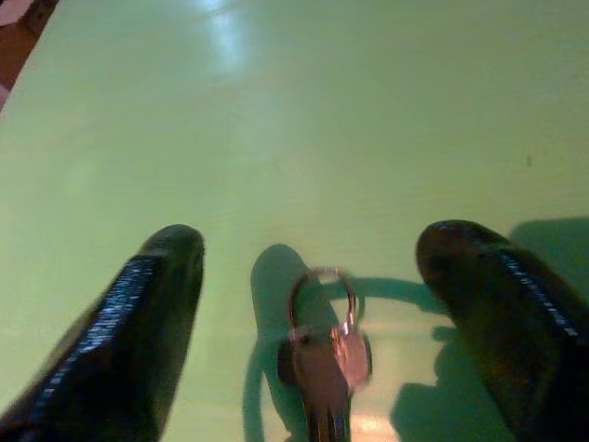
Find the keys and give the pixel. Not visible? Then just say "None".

<321, 356>

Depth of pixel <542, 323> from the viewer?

2.5 inches

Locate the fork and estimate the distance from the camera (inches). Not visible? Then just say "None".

None

